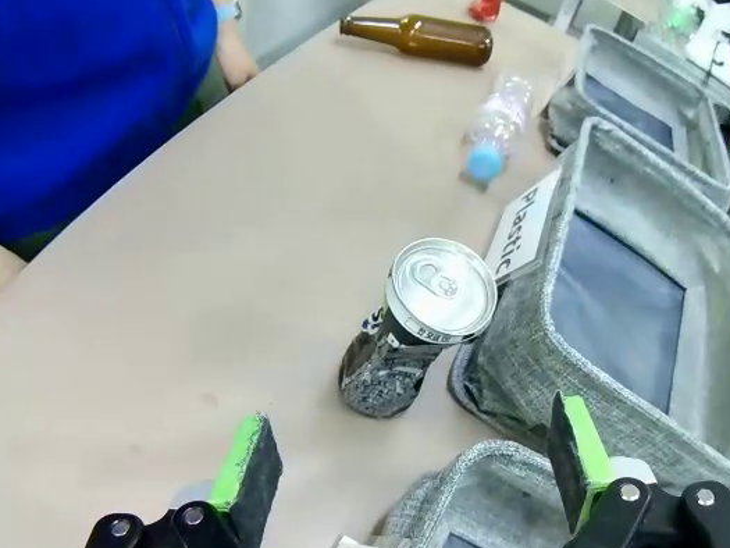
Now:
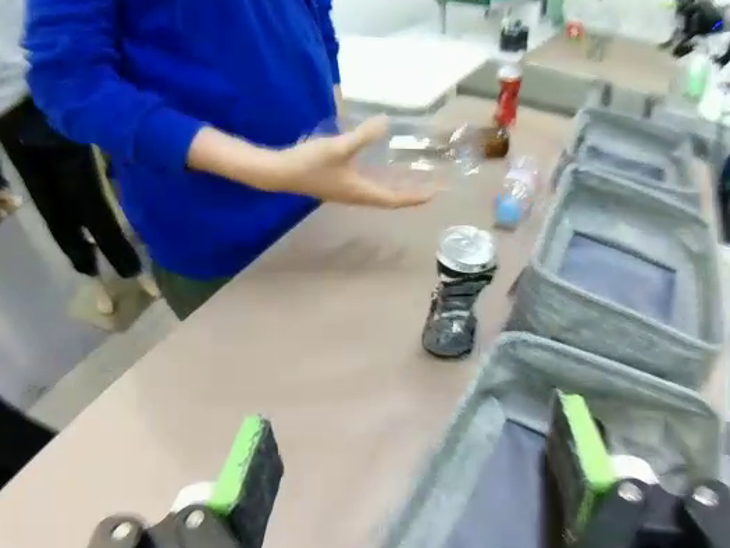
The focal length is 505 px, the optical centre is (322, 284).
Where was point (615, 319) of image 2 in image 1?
[641, 422]
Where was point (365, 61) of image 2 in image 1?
out of view
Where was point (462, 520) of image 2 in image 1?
out of view
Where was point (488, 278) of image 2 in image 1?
[470, 341]
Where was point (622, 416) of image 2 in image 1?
hidden
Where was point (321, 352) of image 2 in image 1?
[182, 388]
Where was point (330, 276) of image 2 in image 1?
[208, 241]
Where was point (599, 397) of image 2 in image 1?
hidden
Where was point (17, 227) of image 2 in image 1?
out of view
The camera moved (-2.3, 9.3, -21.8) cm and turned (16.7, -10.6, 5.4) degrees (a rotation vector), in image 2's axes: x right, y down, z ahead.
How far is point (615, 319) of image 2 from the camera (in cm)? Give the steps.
In image 1: (641, 422)
Lens distortion: too large to triangulate
Depth by eye ≈ 39.6 cm
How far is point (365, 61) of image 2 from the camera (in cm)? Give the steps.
In image 1: out of view, so can't triangulate
Depth by eye ≈ 124.7 cm
